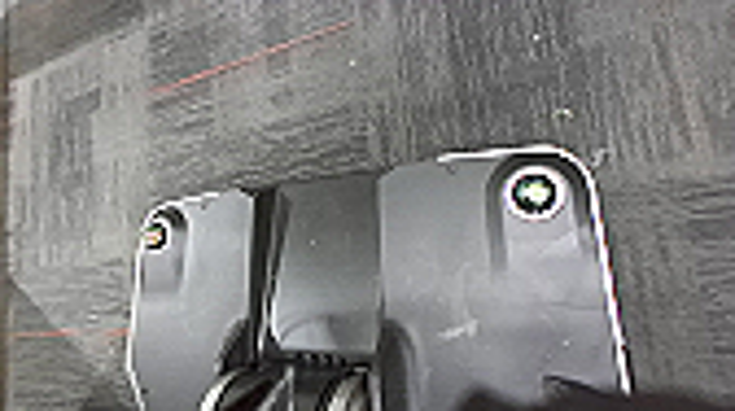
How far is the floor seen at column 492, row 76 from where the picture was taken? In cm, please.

69.2 centimetres

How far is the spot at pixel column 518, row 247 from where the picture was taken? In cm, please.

40.4 centimetres

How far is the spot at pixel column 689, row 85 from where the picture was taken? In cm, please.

57.7 centimetres

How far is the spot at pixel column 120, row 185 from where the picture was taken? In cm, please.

105.9 centimetres

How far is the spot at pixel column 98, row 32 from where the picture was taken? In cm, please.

114.6 centimetres

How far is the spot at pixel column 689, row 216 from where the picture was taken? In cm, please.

56.5 centimetres

